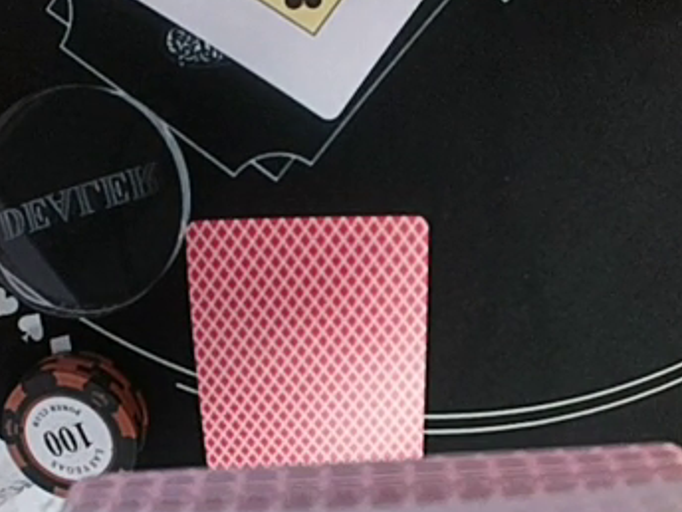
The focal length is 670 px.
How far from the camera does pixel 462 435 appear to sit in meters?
0.188

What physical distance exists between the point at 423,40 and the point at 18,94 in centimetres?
10.7

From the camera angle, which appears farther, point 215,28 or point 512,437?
point 512,437

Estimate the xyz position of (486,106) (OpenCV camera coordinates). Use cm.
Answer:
(3.7, -3.9, 16.7)

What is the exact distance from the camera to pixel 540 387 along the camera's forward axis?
0.185 m

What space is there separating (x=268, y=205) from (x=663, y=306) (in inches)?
4.59

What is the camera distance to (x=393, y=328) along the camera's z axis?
179mm

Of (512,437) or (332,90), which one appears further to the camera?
(512,437)

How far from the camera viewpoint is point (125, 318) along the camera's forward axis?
17.7cm

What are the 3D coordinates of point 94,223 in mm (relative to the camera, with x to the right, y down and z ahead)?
(-63, -9, 163)

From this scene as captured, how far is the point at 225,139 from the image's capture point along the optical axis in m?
0.168

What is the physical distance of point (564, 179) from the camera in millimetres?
172

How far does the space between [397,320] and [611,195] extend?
6.8 centimetres

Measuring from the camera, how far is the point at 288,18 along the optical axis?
0.161 metres

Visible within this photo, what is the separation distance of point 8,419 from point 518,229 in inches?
5.81

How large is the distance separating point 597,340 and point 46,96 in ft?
0.539

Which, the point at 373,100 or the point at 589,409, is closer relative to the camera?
the point at 373,100

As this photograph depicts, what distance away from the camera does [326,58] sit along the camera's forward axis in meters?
0.164

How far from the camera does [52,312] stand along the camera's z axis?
16.7 centimetres

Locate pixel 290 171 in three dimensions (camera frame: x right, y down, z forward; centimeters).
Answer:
(-1.3, -2.1, 17.0)

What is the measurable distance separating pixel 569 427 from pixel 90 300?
142mm
